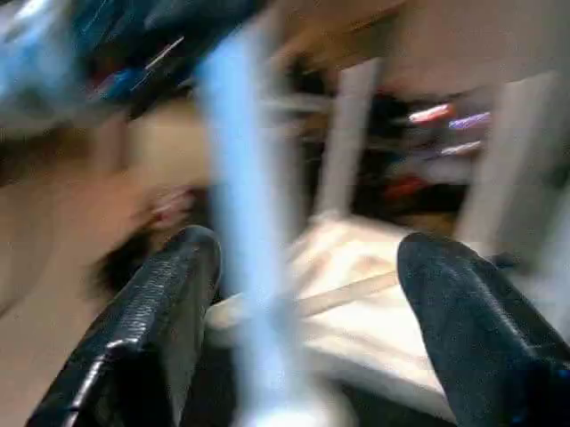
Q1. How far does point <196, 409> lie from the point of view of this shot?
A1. 35.4 centimetres

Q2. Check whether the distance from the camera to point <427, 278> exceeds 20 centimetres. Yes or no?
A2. no

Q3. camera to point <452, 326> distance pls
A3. 7.5 centimetres

